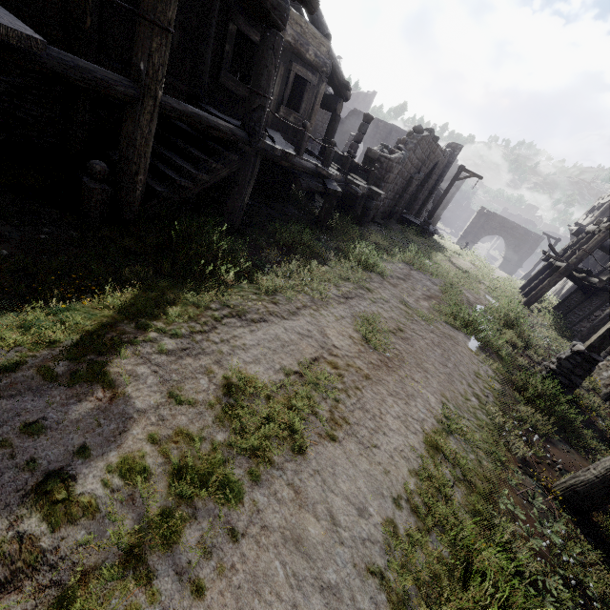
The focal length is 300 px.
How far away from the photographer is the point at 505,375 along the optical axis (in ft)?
23.1

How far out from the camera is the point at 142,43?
4148 mm

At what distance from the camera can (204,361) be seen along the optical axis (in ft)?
11.3

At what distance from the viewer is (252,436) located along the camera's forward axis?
2.94 metres

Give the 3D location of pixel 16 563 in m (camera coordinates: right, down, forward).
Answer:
(-1.63, 1.47, 1.73)

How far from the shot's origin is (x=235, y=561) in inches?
82.8

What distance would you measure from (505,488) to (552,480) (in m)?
1.28

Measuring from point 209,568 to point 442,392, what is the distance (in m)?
4.27

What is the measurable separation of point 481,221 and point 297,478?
40788mm

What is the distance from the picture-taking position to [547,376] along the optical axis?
22.2 ft

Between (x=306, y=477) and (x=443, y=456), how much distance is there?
200cm

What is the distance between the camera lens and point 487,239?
62469 millimetres

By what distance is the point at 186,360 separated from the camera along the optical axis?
334 centimetres

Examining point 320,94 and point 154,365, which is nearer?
point 154,365

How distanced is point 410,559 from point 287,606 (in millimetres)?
1164

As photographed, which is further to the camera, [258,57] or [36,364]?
[258,57]

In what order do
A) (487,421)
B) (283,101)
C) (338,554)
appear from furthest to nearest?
(283,101) > (487,421) > (338,554)

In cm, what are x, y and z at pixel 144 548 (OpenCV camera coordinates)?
(-105, 159, 199)

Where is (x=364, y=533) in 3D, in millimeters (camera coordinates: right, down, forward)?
(506, 1938, 2590)

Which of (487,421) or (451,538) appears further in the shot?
(487,421)

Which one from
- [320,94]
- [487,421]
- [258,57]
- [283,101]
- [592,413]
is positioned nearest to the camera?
[487,421]

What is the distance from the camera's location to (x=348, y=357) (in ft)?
15.5

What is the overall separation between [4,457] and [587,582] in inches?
222
